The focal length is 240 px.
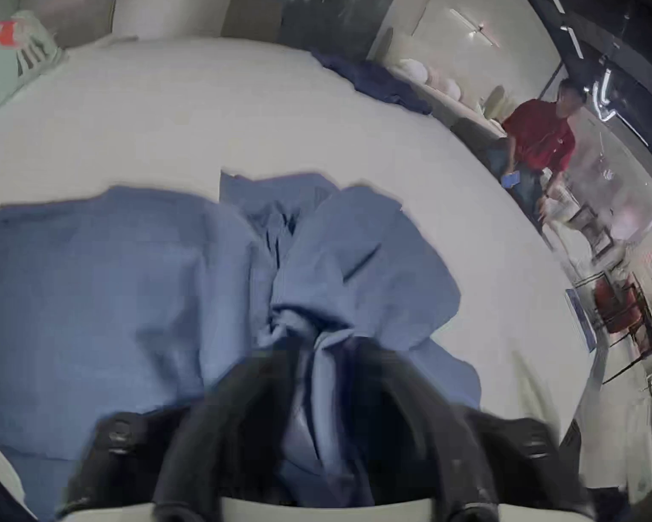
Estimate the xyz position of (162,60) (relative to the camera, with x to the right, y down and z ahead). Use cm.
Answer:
(-40.4, -47.7, 36.2)

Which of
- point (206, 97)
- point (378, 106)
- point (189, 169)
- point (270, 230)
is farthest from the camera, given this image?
point (378, 106)

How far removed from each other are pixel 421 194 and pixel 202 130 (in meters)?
0.295

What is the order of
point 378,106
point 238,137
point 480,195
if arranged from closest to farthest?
point 238,137, point 480,195, point 378,106

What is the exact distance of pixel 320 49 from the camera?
194.0 cm

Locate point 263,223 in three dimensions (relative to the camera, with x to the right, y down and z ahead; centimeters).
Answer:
(-4.6, -2.7, 17.5)

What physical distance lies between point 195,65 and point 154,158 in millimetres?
407

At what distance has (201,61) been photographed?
401mm

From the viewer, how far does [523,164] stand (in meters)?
1.095

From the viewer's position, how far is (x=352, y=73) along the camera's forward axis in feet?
1.929

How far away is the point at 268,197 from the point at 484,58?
4.215m

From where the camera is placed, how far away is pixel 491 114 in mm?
2882

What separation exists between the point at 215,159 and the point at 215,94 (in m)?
0.198

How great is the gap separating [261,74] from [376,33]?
2659 mm

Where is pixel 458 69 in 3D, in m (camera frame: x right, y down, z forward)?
(1.778, -2.502, 2.218)

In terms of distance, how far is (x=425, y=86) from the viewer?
182.5cm

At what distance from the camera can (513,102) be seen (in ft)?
9.112

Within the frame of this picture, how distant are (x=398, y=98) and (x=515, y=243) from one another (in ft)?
1.751

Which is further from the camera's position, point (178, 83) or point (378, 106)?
point (378, 106)

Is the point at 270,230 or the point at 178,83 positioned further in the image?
the point at 178,83

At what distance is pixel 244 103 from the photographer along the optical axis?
308 mm

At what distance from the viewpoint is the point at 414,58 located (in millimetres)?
1985

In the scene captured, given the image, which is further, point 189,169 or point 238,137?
point 238,137
